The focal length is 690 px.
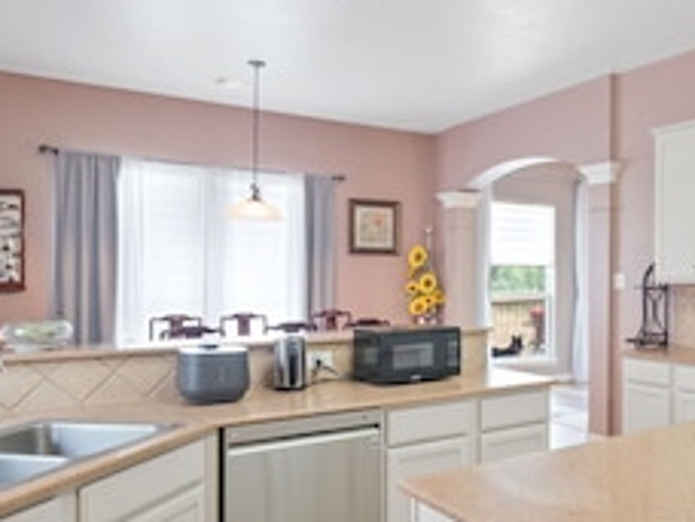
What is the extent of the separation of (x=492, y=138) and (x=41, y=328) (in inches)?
156

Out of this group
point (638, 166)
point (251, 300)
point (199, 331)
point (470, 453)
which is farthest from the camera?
point (251, 300)

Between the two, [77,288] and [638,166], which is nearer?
[638,166]

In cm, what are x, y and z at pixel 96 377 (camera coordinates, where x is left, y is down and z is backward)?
(87, 44, -295)

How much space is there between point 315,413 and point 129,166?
409cm

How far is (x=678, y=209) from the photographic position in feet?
12.8

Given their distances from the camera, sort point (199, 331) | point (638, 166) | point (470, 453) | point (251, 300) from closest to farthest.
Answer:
point (470, 453), point (638, 166), point (199, 331), point (251, 300)

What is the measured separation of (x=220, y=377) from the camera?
9.36 ft

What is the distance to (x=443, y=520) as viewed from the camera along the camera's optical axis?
1.47 metres

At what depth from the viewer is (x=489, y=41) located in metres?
4.18

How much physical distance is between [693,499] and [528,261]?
6.34 meters

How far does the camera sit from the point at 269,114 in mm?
6492

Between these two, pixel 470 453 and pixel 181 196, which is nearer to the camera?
pixel 470 453

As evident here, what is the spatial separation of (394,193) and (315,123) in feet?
3.25

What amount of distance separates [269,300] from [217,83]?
1912 millimetres

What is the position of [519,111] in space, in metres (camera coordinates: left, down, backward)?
(-1.51, -1.27, -5.67)

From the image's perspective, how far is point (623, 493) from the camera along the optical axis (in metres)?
1.42

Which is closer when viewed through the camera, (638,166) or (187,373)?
(187,373)

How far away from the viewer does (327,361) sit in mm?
3295

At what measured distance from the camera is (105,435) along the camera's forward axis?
2515 millimetres

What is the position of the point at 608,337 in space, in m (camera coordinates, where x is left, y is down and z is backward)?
(-1.87, 0.54, -4.57)

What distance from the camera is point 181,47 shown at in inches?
192

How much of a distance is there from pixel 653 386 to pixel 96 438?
2.91 meters
